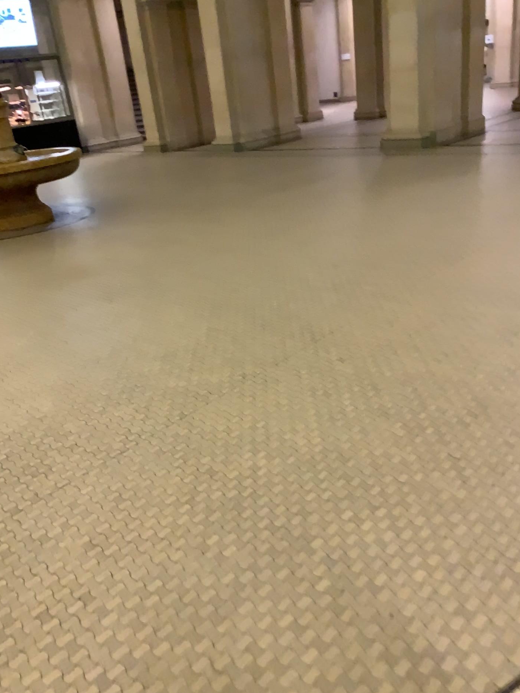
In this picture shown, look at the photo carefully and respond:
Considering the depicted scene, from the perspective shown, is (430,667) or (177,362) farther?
(177,362)

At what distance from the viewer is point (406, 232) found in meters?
4.98

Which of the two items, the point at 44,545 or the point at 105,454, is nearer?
the point at 44,545

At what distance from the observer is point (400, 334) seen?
10.4 feet

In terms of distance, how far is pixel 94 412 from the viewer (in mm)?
2766

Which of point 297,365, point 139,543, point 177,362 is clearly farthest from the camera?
point 177,362

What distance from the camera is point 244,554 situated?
1833 millimetres

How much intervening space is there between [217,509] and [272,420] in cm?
58

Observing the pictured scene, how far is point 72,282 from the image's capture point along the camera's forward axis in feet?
15.8

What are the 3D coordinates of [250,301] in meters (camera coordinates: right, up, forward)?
(-0.07, 0.30, 3.92)

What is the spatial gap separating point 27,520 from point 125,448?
1.59 feet

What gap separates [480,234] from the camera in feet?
15.3

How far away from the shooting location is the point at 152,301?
414cm

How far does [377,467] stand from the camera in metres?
2.15

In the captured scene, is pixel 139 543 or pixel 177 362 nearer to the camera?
pixel 139 543

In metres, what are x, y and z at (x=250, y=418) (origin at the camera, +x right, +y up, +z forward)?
(-0.04, -0.31, 2.56)

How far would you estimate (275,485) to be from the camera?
2.13 meters

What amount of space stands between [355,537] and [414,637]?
0.39 meters

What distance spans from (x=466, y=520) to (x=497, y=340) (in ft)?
4.45

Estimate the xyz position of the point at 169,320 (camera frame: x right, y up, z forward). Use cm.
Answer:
(-58, 16, 376)

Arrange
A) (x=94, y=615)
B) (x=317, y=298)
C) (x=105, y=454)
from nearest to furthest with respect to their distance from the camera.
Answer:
(x=94, y=615) < (x=105, y=454) < (x=317, y=298)

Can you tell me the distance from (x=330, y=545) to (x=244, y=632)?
390 millimetres

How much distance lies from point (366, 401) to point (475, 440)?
51cm
